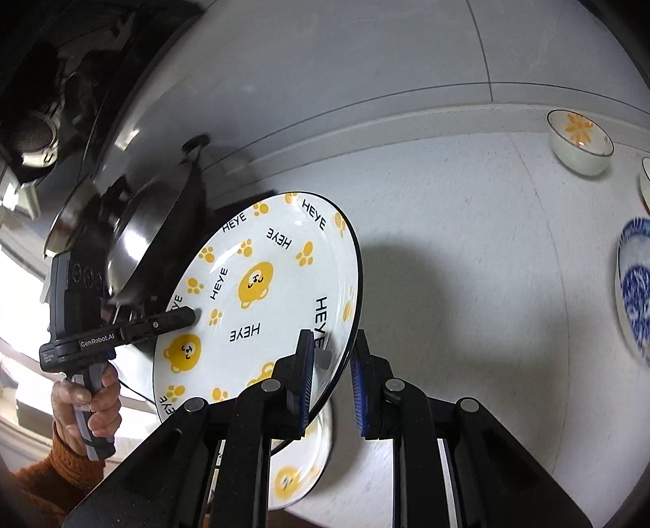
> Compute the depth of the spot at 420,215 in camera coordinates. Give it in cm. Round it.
30 cm.
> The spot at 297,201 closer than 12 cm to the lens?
No.
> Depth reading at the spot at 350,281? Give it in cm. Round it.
13 cm.
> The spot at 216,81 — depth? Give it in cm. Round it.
35 cm.
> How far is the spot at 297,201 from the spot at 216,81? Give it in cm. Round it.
41 cm.
